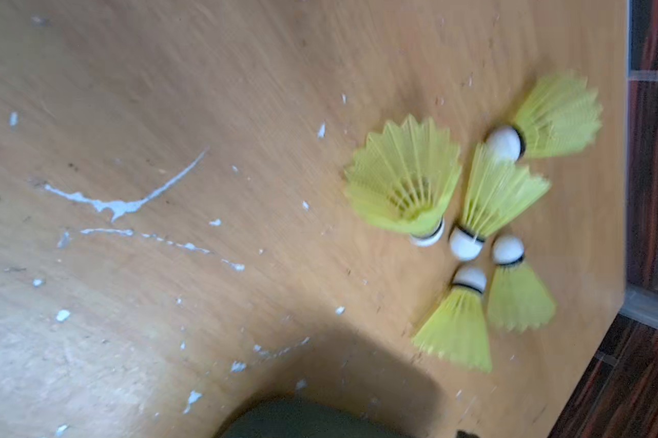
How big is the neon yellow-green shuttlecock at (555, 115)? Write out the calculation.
Physical span ≈ 6.2 cm
Endpoints: (548, 75), (563, 154)
Span in pixels = √((563 - 548)² + (154 - 75)²) = 80 px
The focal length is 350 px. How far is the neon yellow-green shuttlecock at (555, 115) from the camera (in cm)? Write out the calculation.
Depth = focal length × physical span / span in pixels = 350 × 6.2 / 80 = 27.1 cm
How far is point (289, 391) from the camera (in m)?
0.234
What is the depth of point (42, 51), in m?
0.119
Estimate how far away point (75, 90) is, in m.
0.126
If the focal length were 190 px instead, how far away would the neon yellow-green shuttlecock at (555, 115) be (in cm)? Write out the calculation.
Depth = focal length × physical span / span in pixels = 190 × 6.2 / 80 = 14.7 cm
